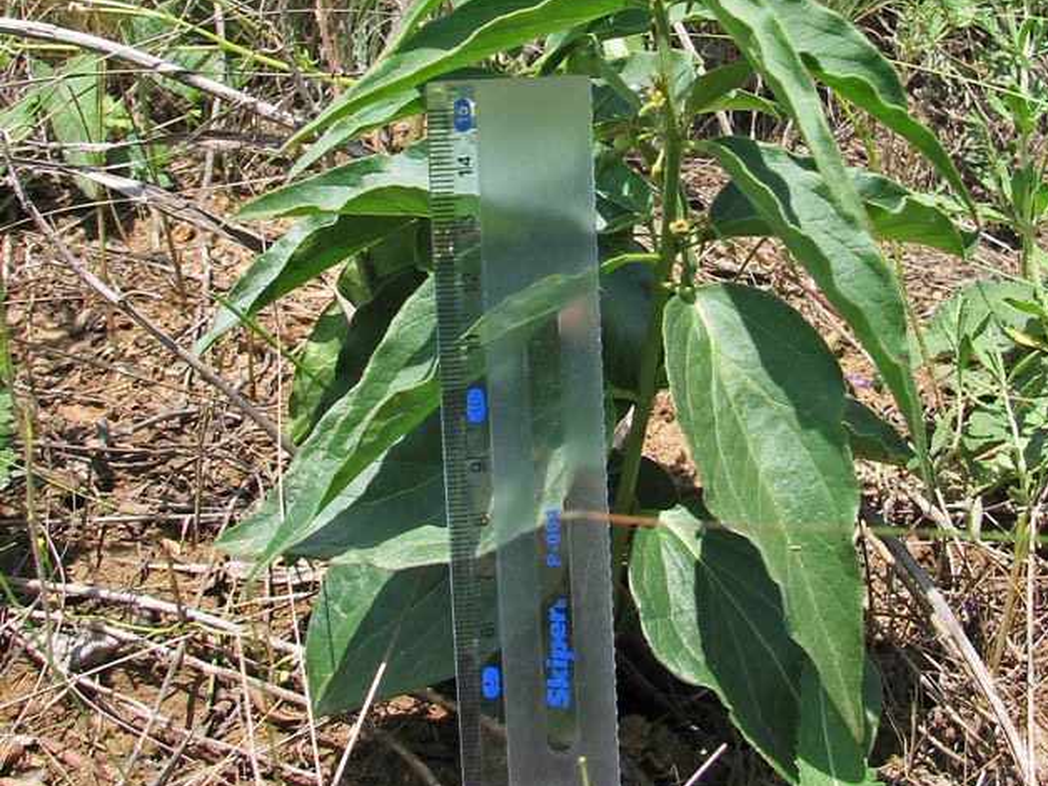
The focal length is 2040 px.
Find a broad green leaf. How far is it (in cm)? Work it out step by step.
Position in the image: (775, 461)
Endpoints: (715, 284), (858, 738)
Apparent size = √((858 - 715)² + (738 - 284)²) = 476 px
Actual size ≈ 8.4 cm
Depth = focal length × actual size / apparent size = 2040 × 8.4 / 476 = 36.0 cm
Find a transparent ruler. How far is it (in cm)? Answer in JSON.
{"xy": [526, 499], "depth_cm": 37.4}
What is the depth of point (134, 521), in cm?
47.9
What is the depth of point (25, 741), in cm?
42.2
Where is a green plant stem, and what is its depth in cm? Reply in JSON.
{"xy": [656, 304], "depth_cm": 38.7}
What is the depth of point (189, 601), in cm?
45.4
